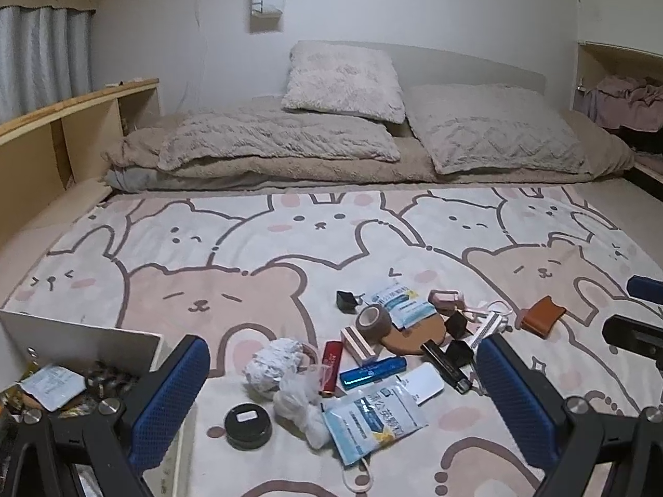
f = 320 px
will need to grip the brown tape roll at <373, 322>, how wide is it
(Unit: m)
0.043 meters

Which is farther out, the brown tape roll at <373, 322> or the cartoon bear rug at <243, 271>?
The cartoon bear rug

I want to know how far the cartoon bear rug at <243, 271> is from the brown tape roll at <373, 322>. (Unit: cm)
25.6 centimeters

